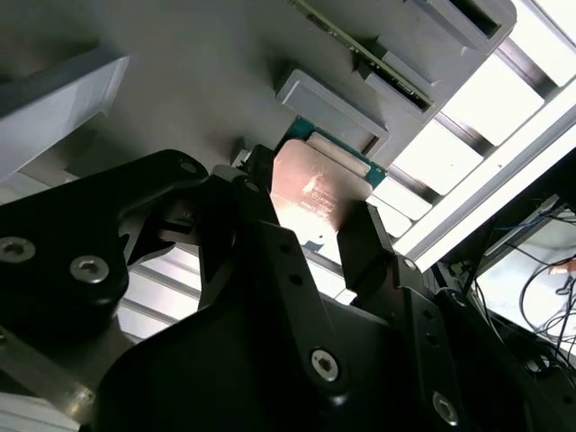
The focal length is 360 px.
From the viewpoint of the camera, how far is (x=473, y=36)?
0.460 ft

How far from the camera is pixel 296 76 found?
0.16 m

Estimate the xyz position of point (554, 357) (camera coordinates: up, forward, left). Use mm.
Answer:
(-623, 1530, -1164)

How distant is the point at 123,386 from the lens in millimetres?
53

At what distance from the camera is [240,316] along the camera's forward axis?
7.4 cm

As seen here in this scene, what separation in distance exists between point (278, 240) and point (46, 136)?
104 mm

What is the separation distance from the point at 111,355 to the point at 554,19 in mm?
218

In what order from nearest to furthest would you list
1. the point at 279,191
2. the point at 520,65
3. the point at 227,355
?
the point at 227,355
the point at 279,191
the point at 520,65

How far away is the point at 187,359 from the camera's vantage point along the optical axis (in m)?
0.06

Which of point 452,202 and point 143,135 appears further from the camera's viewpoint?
point 452,202

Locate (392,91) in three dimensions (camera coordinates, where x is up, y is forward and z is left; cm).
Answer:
(5.3, 15.2, -4.5)

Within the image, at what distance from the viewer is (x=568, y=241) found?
112.4 cm

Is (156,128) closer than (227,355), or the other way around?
(227,355)

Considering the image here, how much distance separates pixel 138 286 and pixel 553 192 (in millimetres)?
1017

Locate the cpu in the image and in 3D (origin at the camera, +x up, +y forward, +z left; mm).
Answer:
(315,193), at (8, 146, -12)

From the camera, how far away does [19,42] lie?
16.6 cm

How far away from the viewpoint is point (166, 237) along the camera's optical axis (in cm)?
10.3
